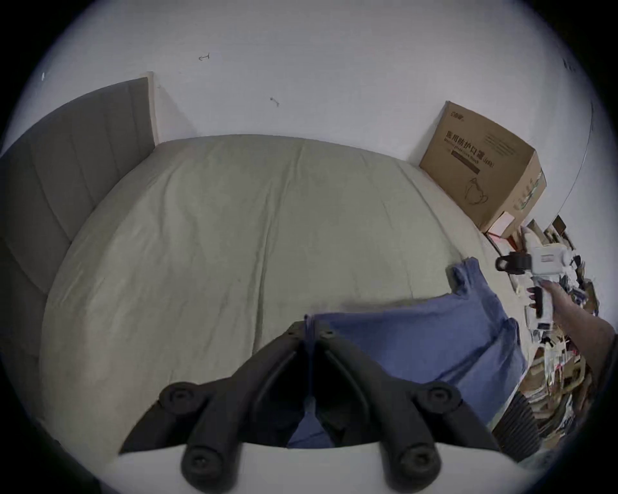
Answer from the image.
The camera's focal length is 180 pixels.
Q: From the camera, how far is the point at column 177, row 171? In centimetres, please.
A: Approx. 42.5 cm.
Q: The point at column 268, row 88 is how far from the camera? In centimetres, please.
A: Approx. 57.5 cm.
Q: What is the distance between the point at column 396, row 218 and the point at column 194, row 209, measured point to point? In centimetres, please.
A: Approx. 49.0 cm.
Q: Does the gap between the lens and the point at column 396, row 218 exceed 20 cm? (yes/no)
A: Yes.
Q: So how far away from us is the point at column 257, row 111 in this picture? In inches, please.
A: Approx. 25.5 in.
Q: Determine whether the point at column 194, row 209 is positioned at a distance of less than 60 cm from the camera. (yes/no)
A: Yes.
